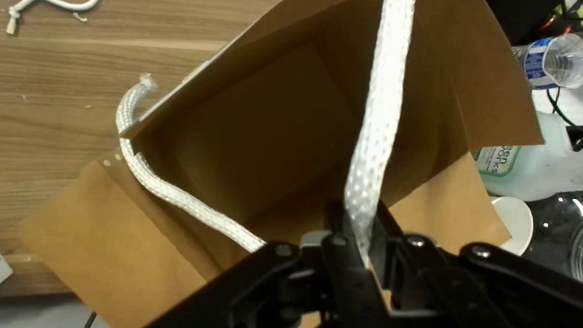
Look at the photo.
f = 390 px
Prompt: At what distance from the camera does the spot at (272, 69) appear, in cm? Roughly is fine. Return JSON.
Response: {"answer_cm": 52}

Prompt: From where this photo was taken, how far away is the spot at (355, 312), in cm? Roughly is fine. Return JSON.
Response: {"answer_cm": 9}

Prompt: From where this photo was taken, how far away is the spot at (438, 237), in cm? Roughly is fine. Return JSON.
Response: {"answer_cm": 35}

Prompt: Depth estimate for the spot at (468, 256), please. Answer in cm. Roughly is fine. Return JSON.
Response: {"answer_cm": 12}

